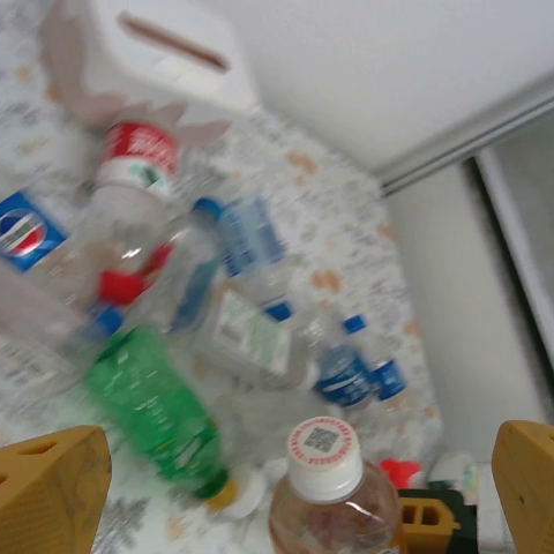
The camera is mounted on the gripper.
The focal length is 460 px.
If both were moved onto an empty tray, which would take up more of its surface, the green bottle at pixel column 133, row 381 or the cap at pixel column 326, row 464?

the green bottle

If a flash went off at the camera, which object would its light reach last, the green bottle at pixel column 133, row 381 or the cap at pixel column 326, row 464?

the green bottle

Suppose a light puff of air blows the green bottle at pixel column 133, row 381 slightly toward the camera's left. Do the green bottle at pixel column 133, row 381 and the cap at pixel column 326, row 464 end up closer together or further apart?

further apart

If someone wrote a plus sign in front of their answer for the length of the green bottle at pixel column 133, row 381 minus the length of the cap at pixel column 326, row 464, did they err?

no

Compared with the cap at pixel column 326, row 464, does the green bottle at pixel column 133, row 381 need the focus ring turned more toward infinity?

yes

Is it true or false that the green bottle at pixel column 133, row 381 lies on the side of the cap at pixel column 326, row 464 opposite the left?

false

